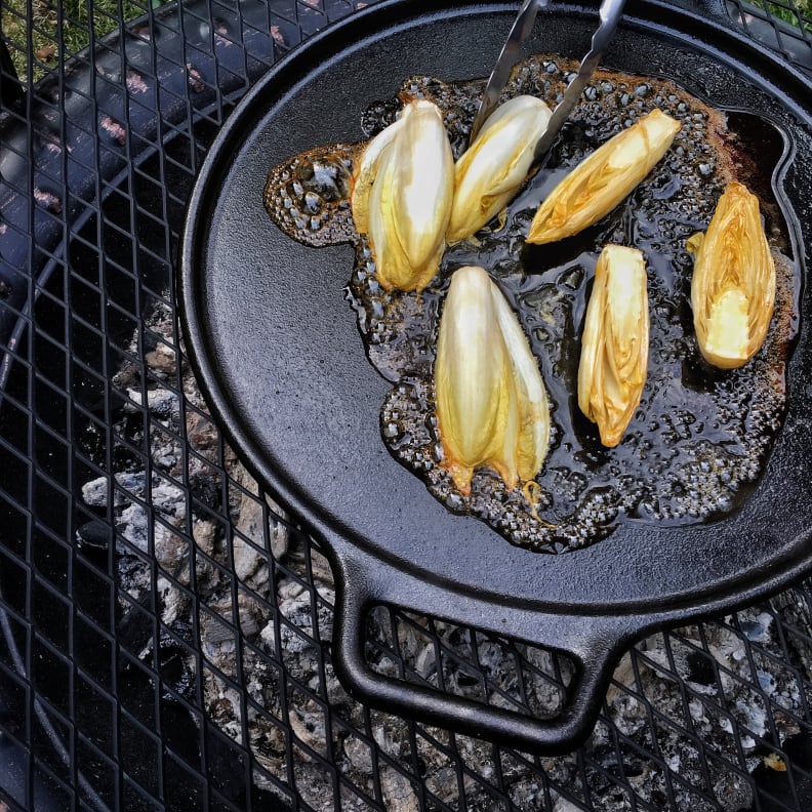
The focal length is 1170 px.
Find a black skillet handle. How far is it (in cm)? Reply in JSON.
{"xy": [482, 615], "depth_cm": 59.0}
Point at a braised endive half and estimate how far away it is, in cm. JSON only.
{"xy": [488, 387], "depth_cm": 62.1}
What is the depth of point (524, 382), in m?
0.632
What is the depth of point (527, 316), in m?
0.652
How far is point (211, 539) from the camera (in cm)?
76.7
